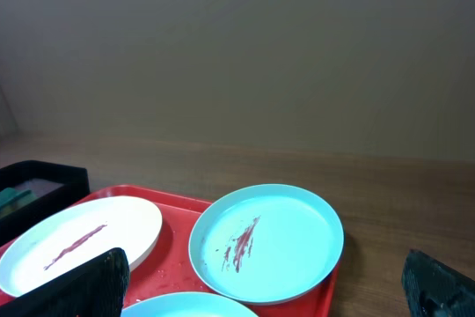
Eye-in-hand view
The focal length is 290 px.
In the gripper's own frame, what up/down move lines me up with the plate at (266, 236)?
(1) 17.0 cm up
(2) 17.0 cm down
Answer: 2
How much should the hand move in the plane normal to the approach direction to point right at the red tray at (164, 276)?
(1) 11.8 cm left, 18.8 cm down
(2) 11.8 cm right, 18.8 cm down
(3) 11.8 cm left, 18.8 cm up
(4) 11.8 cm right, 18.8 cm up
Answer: 1
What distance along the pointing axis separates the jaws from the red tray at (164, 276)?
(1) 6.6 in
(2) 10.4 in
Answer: 1
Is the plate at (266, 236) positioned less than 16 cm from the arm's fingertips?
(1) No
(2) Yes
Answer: 1
